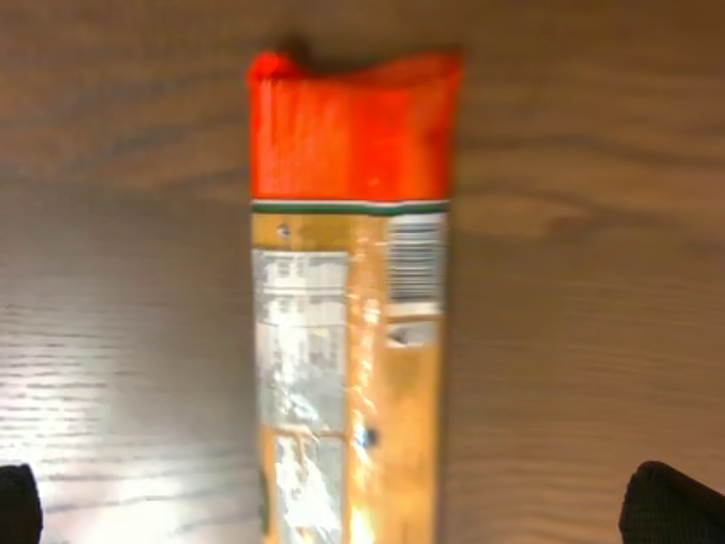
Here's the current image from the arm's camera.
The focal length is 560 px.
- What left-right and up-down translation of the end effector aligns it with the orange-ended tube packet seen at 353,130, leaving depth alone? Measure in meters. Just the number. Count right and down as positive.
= [+0.006, -0.042]
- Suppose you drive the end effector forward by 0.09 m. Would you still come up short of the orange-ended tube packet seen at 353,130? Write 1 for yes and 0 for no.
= 1
